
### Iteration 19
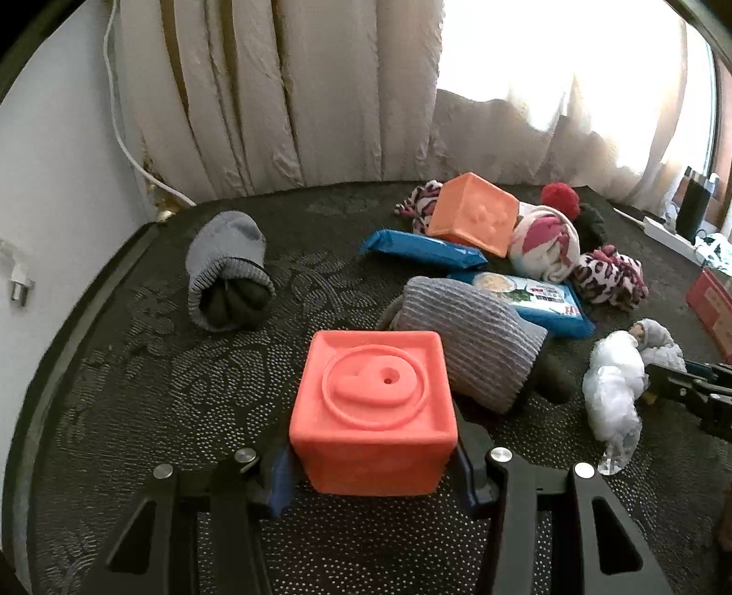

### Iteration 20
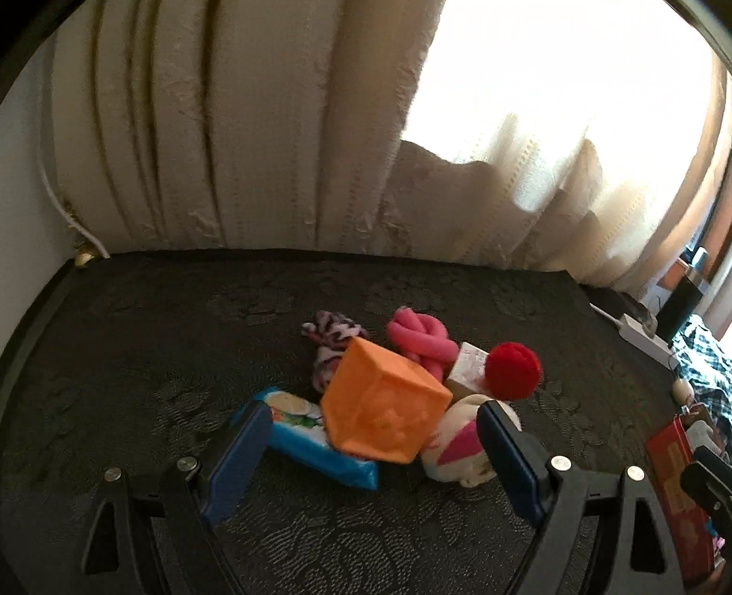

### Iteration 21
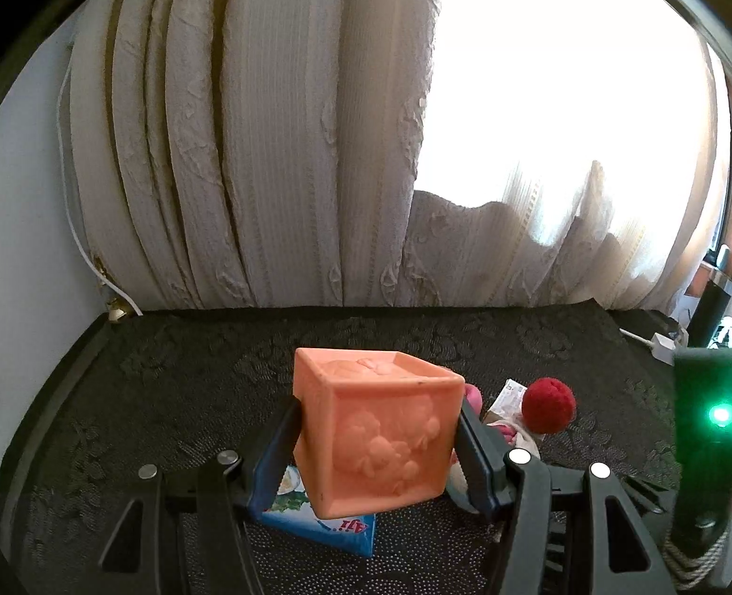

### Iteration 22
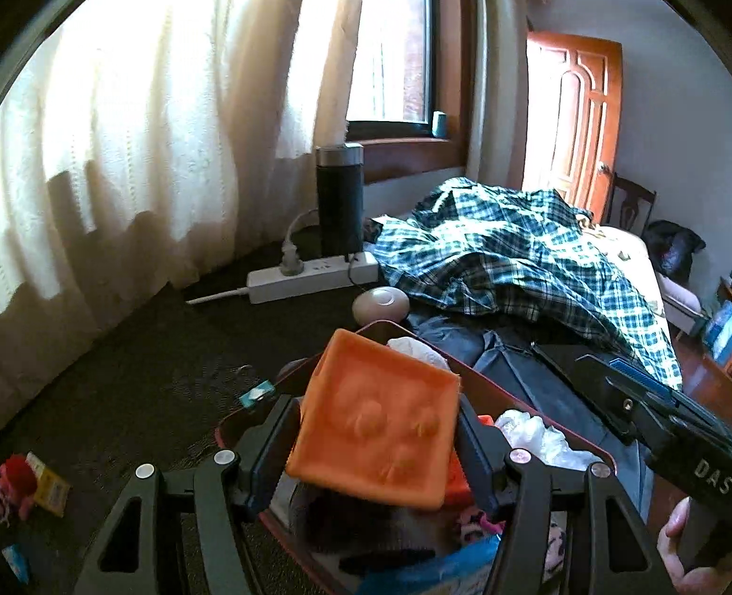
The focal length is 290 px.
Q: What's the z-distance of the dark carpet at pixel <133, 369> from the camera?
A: About 266 mm.
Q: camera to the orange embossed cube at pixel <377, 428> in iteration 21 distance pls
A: About 83 mm.
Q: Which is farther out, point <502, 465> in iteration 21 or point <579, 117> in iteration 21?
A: Point <579, 117> in iteration 21.
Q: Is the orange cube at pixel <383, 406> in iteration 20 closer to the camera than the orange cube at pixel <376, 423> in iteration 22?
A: Nope.
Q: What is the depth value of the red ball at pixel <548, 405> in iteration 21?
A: About 154 mm.
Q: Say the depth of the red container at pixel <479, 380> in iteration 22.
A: About 203 mm.
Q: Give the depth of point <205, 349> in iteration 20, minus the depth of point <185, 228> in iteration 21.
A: -77 mm.
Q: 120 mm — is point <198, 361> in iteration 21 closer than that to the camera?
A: Nope.
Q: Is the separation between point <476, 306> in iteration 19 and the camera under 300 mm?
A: Yep.
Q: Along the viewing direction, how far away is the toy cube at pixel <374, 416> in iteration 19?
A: About 84 mm.
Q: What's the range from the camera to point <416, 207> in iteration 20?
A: About 353 mm.
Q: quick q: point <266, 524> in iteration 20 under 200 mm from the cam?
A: Yep.
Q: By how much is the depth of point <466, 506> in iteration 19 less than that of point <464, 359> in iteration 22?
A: 235 mm.
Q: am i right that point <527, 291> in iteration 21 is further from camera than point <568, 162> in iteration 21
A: Yep.
